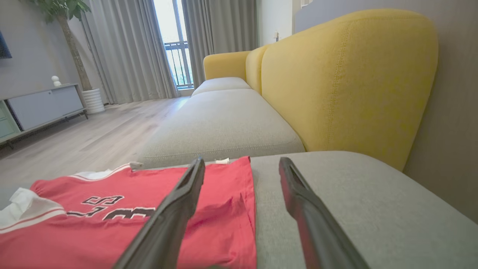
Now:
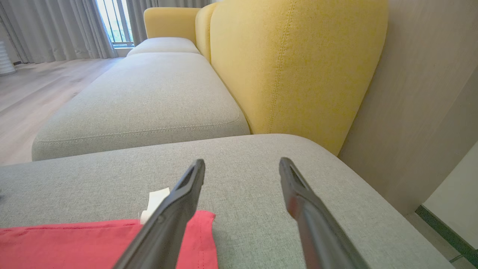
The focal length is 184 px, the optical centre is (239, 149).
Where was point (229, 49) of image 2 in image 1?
[281, 82]
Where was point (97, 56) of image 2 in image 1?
[164, 96]
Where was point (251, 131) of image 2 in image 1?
[306, 150]
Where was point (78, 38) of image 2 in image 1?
[152, 83]
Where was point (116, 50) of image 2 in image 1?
[179, 91]
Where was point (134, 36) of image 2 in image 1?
[194, 79]
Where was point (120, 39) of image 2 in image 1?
[183, 82]
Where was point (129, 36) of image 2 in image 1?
[190, 79]
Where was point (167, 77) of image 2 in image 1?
[230, 109]
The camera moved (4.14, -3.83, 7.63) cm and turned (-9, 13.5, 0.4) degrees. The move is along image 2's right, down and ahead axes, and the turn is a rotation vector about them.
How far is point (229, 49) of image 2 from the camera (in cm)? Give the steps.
In image 1: (281, 82)
Lens distortion: small
Without the rotation = (281, 82) rotated by (9, -13.5, -0.4) degrees = (238, 49)
Shift in x = 238 - 229 = 9 px, too small to triangulate
Depth by eye: about 77.0 cm
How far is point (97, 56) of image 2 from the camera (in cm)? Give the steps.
In image 1: (164, 96)
Lens distortion: small
Without the rotation = (164, 96) rotated by (9, -13.5, -0.4) degrees = (99, 53)
Shift in y = 53 - 56 = -3 px, too small to triangulate
Depth by eye: about 281.4 cm
